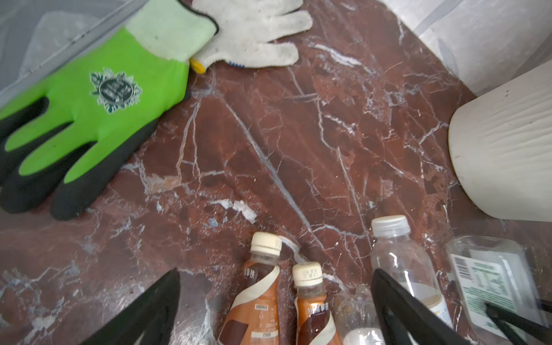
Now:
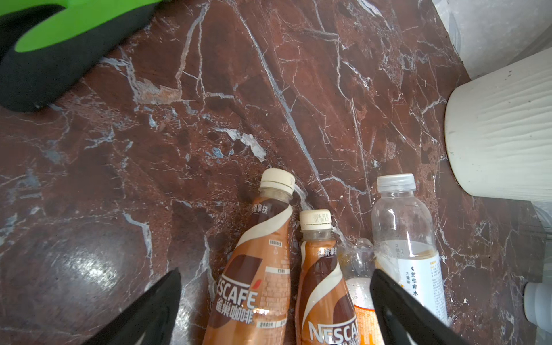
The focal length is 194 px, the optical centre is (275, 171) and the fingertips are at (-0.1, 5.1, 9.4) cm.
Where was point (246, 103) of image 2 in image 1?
[236, 174]
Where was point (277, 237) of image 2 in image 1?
[263, 301]
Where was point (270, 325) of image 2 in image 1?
out of view
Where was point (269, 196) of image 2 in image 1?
[256, 260]
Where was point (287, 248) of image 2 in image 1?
[274, 309]
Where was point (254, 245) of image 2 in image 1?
[242, 310]
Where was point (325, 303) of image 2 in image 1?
out of view
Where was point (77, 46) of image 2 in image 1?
[103, 165]
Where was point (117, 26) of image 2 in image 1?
[130, 143]
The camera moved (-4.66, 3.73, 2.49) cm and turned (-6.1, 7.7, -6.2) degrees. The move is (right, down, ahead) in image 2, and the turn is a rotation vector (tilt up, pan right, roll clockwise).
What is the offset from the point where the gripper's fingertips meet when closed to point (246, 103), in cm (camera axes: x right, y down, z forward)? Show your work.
In image 1: (236, 174)
Lens distortion: small, but non-square pixels can throw off triangulation
Estimated depth ≈ 19.6 cm
Right of the camera ≈ -2.9 cm
Down from the camera ≈ -6.4 cm
From the fingertips = (right, down, depth) - fingertips = (-2.9, -6.4, 19.6) - (-0.1, 5.1, 9.4) = (-2.8, -11.5, 10.2) cm
If I closed now, would that point be between the fingertips? no
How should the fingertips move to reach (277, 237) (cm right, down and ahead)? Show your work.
In image 1: (263, 301)
Lens distortion: small
Without the rotation = (263, 301) rotated by (6.1, -7.7, 6.2) degrees = (226, 272)
Shift in x = 226 - 277 = -51 px
Pixels from centre = 226 - 275 = -49 px
Depth = (focal length · move right - pixels from centre · move ahead) / shift = (194 · (-4.66) - (-49) · 2.49) / (-51) = (-904.04 - (-122.01)) / (-51) = -782.03 / (-51) = 15.3 cm
Right of the camera ≈ 0.2 cm
Down from the camera ≈ 4.9 cm
From the fingertips = (right, down, depth) - fingertips = (0.2, 4.9, 15.3) - (-0.1, 5.1, 9.4) = (0.3, -0.2, 5.9) cm
If I closed now, would that point be between the fingertips? no
